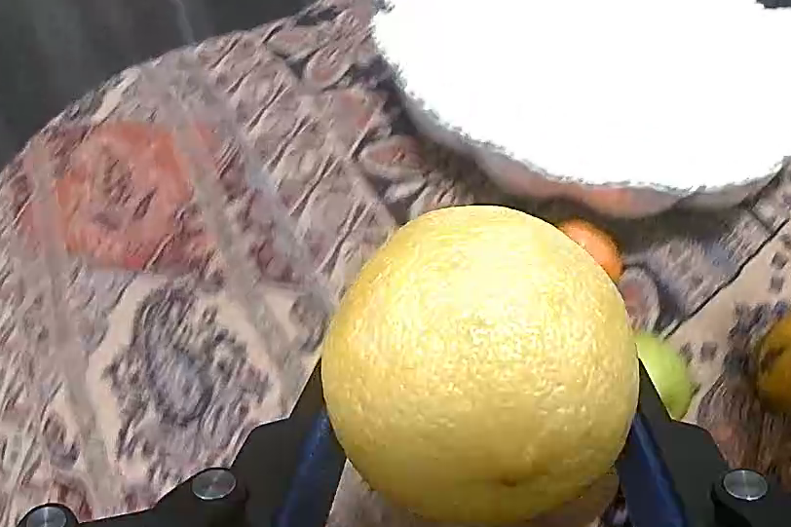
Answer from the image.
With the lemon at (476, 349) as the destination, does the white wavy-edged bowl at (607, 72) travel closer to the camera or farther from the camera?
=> Closer
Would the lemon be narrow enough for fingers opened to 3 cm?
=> No
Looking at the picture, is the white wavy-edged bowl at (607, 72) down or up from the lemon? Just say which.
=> Up
